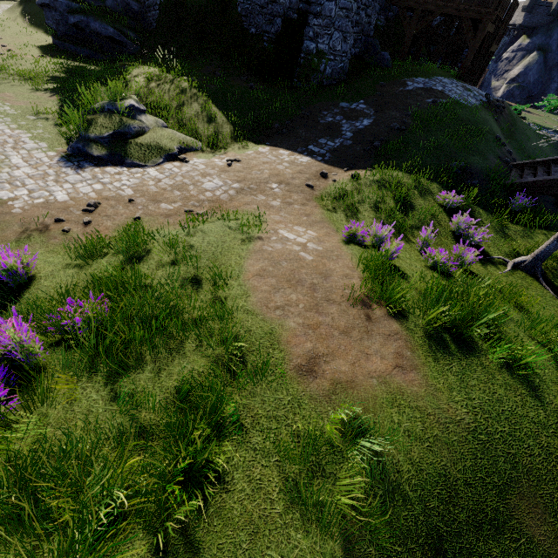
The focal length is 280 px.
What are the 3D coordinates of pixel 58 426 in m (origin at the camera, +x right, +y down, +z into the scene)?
(-2.32, 1.56, 2.94)

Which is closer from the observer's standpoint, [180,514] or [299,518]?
[180,514]

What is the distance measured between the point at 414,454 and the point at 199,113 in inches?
568

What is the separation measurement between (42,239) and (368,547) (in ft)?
26.2

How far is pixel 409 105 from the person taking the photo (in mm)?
12516

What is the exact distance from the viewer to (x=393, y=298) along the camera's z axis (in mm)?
4816

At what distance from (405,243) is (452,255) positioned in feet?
3.77

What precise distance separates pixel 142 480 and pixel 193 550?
0.74 meters

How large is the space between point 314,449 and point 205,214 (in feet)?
20.5

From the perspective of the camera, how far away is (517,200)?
862 cm

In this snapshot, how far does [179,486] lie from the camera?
2.78 m

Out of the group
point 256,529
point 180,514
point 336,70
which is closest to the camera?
point 180,514

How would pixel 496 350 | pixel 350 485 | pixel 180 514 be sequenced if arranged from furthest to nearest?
pixel 496 350 > pixel 350 485 > pixel 180 514

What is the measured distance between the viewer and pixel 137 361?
367 centimetres

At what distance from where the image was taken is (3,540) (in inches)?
81.5

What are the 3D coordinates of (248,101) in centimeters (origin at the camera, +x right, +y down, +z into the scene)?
(-150, -860, 1352)

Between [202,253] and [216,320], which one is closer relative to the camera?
[216,320]

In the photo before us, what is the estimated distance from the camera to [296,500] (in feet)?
9.38

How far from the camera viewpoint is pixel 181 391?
3.39 m

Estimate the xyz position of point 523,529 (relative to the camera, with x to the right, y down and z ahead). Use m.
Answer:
(2.90, 2.97, 3.31)

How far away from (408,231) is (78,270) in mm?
8072

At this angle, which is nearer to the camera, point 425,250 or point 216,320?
point 216,320

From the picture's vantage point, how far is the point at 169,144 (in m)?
10.3
